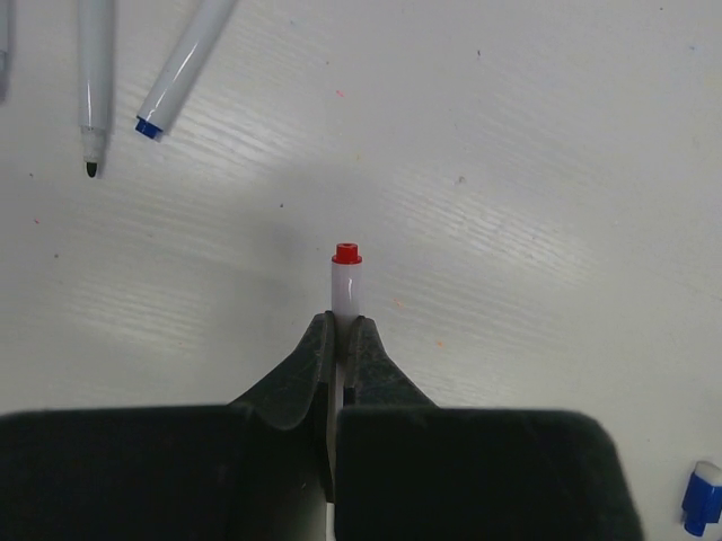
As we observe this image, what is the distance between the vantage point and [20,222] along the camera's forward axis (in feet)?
0.529

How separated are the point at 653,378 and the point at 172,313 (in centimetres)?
23.7

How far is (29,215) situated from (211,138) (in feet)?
0.237

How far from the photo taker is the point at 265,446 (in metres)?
0.044

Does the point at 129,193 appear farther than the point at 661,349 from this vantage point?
No

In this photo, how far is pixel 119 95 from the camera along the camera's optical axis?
0.159 metres

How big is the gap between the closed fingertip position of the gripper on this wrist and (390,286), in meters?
0.048

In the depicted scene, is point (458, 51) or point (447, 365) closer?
point (458, 51)

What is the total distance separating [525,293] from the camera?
8.07 inches

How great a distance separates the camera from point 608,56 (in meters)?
0.190

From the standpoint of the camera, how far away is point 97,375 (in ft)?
0.581

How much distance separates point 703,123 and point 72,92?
267mm

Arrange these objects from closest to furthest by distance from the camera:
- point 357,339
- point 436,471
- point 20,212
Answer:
point 436,471 < point 357,339 < point 20,212

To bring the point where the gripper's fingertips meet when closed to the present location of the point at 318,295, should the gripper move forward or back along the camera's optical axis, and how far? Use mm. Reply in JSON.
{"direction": "forward", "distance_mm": 38}

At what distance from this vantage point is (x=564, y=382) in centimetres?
21.9

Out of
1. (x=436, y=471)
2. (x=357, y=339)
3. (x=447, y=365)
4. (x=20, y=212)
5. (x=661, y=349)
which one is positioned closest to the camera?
(x=436, y=471)

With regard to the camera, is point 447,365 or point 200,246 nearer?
point 200,246

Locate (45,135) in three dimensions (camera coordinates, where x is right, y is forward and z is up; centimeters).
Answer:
(-11.5, 15.7, 5.1)

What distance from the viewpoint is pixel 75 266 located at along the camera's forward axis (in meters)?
0.167

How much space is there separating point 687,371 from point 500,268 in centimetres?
12.6

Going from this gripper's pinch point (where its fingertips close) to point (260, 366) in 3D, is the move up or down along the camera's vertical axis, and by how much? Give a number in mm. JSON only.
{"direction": "down", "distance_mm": 22}

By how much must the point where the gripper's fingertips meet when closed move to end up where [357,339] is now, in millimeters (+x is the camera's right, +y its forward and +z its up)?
(4, -33, 0)

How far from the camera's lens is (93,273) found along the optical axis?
0.169 metres

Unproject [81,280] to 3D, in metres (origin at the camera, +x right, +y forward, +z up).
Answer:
(-0.109, 0.169, -0.001)

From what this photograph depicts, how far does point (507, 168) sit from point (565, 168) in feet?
0.093

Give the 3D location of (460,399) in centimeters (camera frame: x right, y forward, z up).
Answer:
(4.6, 21.0, -5.8)

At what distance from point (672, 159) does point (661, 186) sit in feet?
0.043
